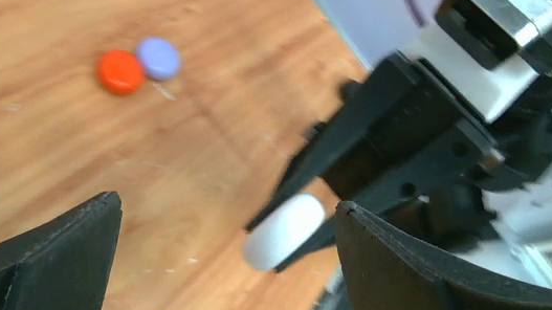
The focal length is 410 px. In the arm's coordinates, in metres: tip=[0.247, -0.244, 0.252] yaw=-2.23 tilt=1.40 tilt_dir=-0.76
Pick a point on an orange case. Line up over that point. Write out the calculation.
Orange case: at (120, 71)
Spot straight below the gripper: (71, 294)
Error right in the image ≈ 0.001 m
Error up in the image ≈ 0.213 m
Image right, in the arm's axes = (cos(yaw), sin(yaw)) = (cos(-2.23), sin(-2.23)) = (-0.612, -0.790)
Image up, in the arm's axes = (-sin(yaw), cos(yaw)) = (0.790, -0.612)
Move = error right × image right + error up × image up = 0.001 × (-0.612, -0.790) + 0.213 × (0.790, -0.612) = (0.168, -0.131) m
New position = tip + move = (0.247, -0.244) + (0.168, -0.131) = (0.415, -0.375) m
Length of the move = √(0.168² + (-0.131)²) = 0.213 m
Lined up before the move (within 0.02 m)? 0.213 ≥ 0.02, so no
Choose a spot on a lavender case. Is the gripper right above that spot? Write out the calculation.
Lavender case: at (159, 58)
Spot straight below the gripper: (71, 294)
Error right in the image ≈ 0.039 m
Error up in the image ≈ 0.249 m
Image right, in the arm's axes = (cos(yaw), sin(yaw)) = (cos(-2.23), sin(-2.23)) = (-0.612, -0.790)
Image up, in the arm's axes = (-sin(yaw), cos(yaw)) = (0.790, -0.612)
Move = error right × image right + error up × image up = 0.039 × (-0.612, -0.790) + 0.249 × (0.790, -0.612) = (0.173, -0.183) m
New position = tip + move = (0.247, -0.244) + (0.173, -0.183) = (0.420, -0.427) m
Length of the move = √(0.173² + (-0.183)²) = 0.252 m
Lined up (within 0.02 m)? 0.252 ≥ 0.02, so no
